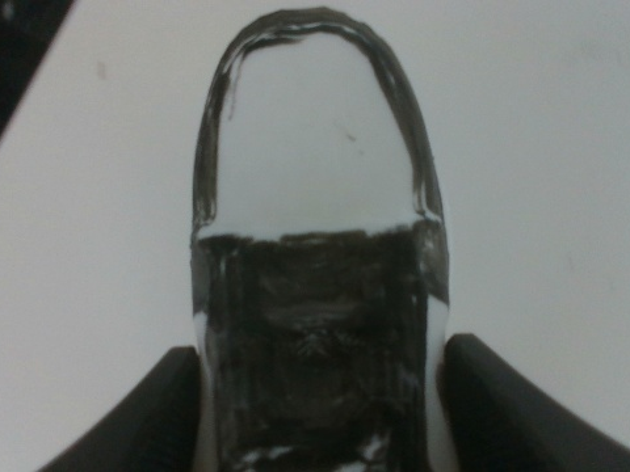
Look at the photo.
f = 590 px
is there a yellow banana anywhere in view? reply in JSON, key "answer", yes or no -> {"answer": "no"}
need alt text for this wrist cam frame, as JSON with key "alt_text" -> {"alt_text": "A black and white object with a rounded, dark-outlined top, seen against a pale surface between two dark gripper fingers"}
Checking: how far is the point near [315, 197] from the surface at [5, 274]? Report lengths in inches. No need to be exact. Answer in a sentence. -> The straight-line distance between the point near [315, 197] and the surface at [5, 274] is 5 inches.
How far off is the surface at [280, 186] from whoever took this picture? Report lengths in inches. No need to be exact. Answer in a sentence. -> The picture puts the surface at [280, 186] at a depth of 4 inches.
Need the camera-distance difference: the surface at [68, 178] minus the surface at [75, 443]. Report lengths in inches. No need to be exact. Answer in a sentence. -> Along the optical axis, the surface at [68, 178] is offset behind the surface at [75, 443] by 4 inches.
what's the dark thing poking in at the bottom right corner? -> It's one of the gripper's fingers, out of focus.
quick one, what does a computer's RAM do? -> RAM temporarily holds the data and programs the computer is using so the processor can get at them quickly.
